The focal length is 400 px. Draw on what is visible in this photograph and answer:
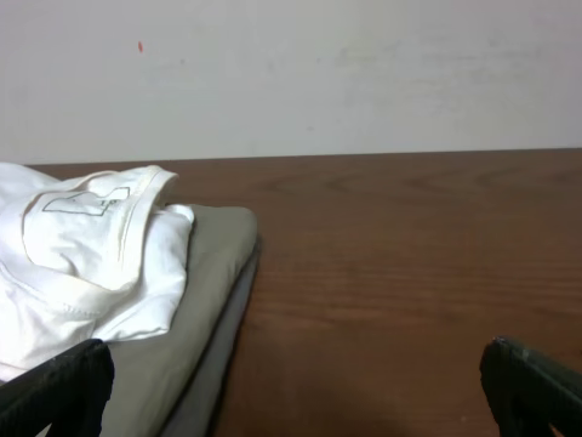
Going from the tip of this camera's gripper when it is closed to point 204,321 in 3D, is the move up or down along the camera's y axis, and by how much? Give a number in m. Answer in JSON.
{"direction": "down", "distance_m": 0.036}

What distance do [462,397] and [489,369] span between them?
202 millimetres

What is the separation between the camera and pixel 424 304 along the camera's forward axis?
1.112 feet

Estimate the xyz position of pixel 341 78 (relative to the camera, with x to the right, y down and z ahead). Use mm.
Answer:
(71, -198, 555)

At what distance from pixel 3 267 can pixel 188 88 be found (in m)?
0.390

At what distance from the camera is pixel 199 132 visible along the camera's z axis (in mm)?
602

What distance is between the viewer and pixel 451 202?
48.2 cm

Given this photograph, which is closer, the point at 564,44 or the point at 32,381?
the point at 32,381

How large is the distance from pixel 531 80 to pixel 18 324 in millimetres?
650

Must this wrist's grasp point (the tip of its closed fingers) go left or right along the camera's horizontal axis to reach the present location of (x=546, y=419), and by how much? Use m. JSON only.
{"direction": "right", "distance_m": 0.047}

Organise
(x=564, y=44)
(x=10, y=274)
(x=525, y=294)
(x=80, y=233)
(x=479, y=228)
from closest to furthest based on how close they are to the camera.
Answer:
(x=10, y=274), (x=80, y=233), (x=525, y=294), (x=479, y=228), (x=564, y=44)

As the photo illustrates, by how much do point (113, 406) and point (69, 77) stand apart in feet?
1.698

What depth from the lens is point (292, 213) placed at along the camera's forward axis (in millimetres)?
474

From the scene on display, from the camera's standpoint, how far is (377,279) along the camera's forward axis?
0.367 m

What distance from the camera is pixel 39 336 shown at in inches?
8.96

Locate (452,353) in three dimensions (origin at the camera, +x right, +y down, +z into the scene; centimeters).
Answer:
(12.2, 10.2, 29.4)

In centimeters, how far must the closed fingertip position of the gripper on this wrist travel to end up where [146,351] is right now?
17.5

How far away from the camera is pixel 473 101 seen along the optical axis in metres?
0.569

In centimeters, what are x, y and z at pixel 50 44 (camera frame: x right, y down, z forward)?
(-33.0, -23.9, 54.1)

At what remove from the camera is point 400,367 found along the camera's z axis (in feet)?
0.939

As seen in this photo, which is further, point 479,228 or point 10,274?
point 479,228

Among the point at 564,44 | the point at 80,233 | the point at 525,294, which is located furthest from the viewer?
the point at 564,44

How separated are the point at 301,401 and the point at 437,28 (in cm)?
49.0

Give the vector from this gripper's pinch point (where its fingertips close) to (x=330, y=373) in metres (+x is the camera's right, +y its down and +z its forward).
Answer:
(0.028, 0.078, 0.189)

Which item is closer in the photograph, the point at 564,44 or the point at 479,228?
the point at 479,228

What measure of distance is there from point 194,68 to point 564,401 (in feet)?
1.877

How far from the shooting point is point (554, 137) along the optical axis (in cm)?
59.7
